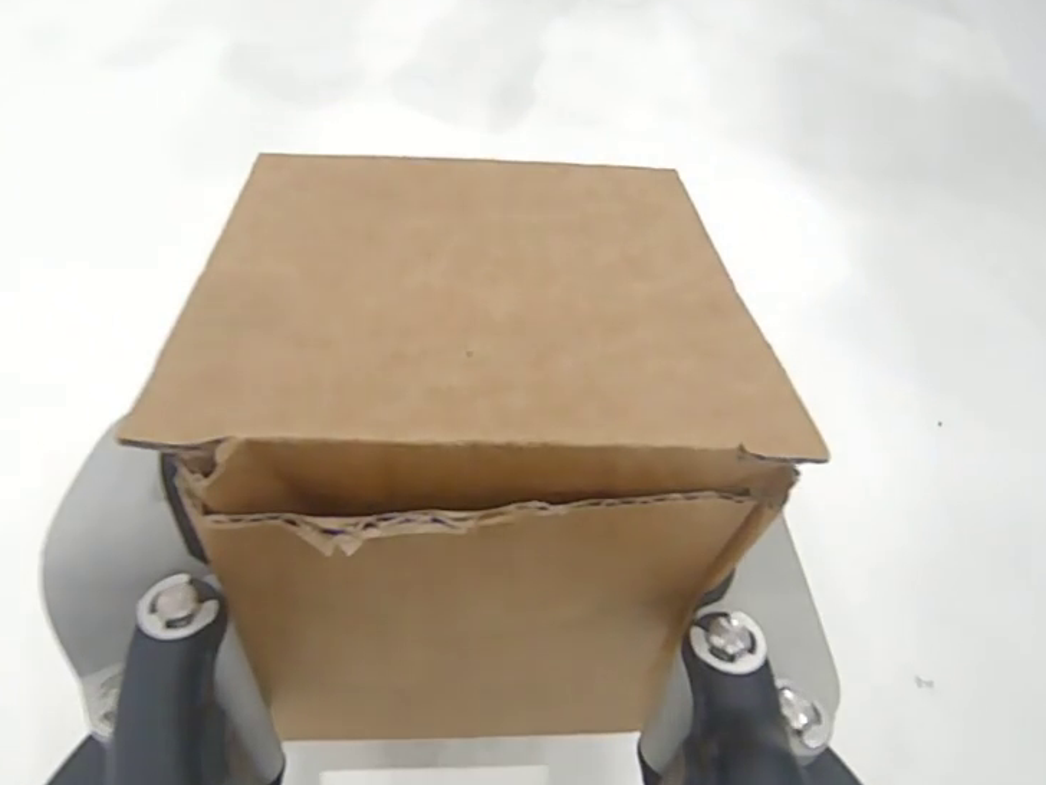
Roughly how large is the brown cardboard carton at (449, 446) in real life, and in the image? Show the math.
True span ~ 8.0 cm
Opposite edges: (150, 446), (822, 446)
Span in pixels = 822 - 150 = 672 px
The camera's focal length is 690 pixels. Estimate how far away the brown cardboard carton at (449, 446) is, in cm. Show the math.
Distance from the camera = focal length * true span / span in pixels = 690 * 8.0 / 672 = 8.2 cm
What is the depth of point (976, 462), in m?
0.229
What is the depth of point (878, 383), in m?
0.243
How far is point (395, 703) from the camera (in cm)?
11.8
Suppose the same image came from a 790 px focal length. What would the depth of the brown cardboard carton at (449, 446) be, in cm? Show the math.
Distance from the camera = focal length * true span / span in pixels = 790 * 8.0 / 672 = 9.4 cm
